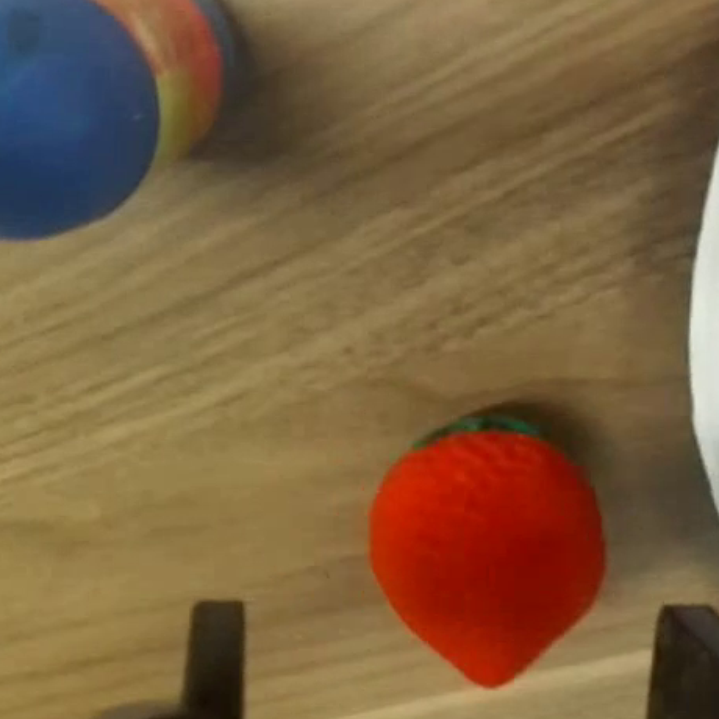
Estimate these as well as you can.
Q: I want a half-size crop that includes the orange strawberry plushie. Which half do I discard, right or left?
A: left
Q: Suppose the photo fades out column by column, beginning on the left. Is the orange strawberry plushie gone before the middle of the picture?
A: no
